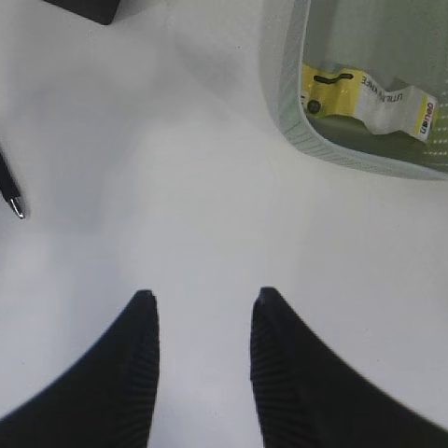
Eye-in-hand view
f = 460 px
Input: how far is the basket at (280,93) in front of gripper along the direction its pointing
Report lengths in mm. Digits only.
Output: 241
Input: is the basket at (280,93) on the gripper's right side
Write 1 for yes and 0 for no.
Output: 1
